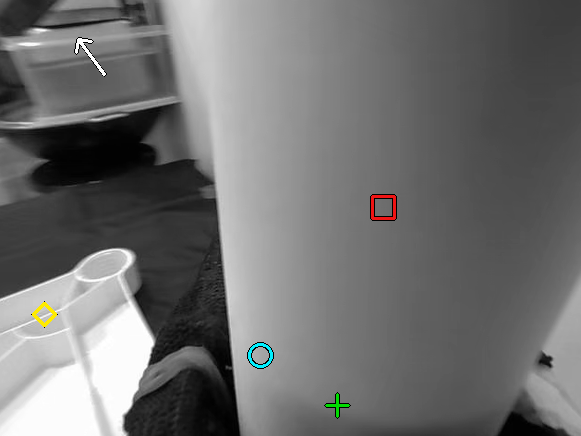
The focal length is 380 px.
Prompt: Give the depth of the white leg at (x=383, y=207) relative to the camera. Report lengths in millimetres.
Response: The camera sees the white leg at (x=383, y=207) at a depth of 48 millimetres.

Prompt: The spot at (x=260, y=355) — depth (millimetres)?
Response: The z-distance from the camera to the spot at (x=260, y=355) is 65 millimetres.

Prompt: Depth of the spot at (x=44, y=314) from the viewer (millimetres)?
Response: In this image, the depth of the spot at (x=44, y=314) is roughly 334 millimetres.

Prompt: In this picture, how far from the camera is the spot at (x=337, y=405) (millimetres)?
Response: The range from the camera to the spot at (x=337, y=405) is 63 millimetres.

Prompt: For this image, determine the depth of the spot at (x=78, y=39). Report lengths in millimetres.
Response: From the viewpoint of this photo, the spot at (x=78, y=39) is 748 millimetres away.

